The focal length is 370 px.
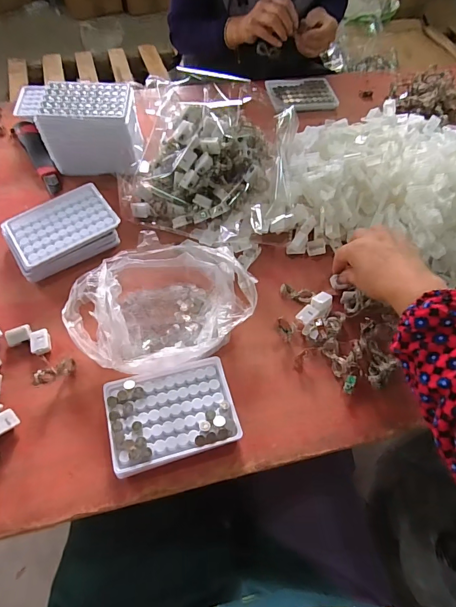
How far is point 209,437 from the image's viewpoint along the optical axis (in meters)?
0.38

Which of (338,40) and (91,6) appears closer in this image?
(338,40)

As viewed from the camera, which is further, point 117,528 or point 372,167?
point 372,167

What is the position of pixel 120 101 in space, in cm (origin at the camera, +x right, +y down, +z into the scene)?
(-15.8, -29.8, 55.5)

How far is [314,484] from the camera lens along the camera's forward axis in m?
0.44

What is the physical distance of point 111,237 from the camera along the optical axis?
0.52 meters

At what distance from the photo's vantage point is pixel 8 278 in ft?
1.64

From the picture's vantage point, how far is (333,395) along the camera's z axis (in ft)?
1.42

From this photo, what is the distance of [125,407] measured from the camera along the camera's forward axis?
38.7 cm

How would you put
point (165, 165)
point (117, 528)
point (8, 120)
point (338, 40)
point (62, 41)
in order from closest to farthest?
1. point (117, 528)
2. point (165, 165)
3. point (8, 120)
4. point (338, 40)
5. point (62, 41)

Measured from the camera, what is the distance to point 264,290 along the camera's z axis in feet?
1.65

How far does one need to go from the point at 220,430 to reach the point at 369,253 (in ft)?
0.83

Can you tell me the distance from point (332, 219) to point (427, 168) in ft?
0.48

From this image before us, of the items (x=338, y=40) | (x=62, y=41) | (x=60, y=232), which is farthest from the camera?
(x=62, y=41)

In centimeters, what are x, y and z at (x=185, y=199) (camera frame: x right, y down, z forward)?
(-6.1, -15.0, 54.1)

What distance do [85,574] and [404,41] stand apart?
2.27 m

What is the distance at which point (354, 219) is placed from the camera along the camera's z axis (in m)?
0.55

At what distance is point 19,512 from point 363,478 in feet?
2.46

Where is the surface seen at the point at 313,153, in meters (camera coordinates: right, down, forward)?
(0.127, -0.223, 0.560)

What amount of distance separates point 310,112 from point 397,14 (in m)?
1.76

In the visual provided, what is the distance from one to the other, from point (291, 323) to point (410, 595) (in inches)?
20.99

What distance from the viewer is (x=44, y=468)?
1.231 feet

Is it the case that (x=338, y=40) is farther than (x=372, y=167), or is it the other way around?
(x=338, y=40)
